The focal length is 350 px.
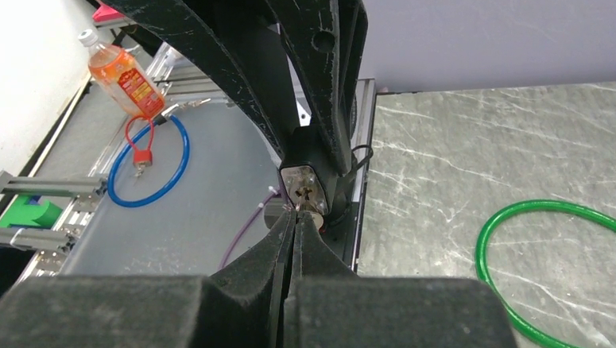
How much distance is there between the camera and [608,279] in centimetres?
38.6

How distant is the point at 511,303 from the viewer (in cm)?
39.6

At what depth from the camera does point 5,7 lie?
6.991 ft

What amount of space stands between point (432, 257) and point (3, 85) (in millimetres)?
2660

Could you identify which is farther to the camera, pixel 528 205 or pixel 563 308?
pixel 528 205

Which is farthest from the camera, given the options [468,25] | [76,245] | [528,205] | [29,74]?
[29,74]

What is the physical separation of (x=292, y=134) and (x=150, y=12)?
85 millimetres

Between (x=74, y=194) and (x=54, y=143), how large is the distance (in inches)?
80.32

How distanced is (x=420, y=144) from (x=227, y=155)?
34.7 cm

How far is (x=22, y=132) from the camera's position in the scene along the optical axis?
85.31 inches

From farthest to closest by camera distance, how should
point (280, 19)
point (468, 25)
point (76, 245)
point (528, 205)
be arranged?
point (76, 245), point (468, 25), point (528, 205), point (280, 19)

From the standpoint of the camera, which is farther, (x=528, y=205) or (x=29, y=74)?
(x=29, y=74)

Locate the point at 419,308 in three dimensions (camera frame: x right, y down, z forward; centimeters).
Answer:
(1.0, 1.2, 3.2)

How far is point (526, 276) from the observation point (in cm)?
40.9

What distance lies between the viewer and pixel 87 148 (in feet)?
7.093

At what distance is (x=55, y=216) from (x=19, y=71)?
2.133 meters

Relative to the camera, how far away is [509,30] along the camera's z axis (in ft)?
1.761

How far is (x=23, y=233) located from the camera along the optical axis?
0.639 meters

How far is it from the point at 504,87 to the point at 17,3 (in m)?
2.877

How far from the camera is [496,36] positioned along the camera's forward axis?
0.548 meters

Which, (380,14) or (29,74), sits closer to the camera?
(380,14)

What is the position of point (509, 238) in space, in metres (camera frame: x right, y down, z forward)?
(0.259, 0.083, 0.439)

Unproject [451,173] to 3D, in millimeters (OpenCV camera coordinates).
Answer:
(215, -1, 516)
